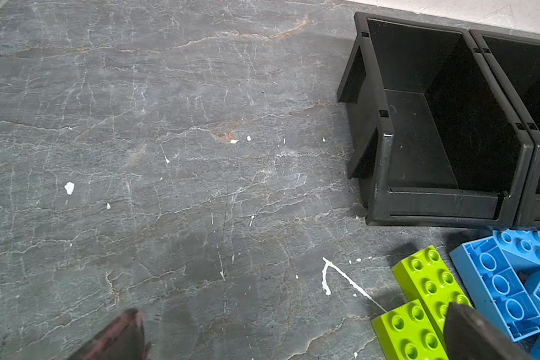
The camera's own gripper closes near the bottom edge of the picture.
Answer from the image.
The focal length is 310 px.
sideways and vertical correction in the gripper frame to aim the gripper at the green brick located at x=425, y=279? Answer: right: 9.5 centimeters, then down: 8.6 centimeters
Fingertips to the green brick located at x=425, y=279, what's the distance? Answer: 16.3 centimeters
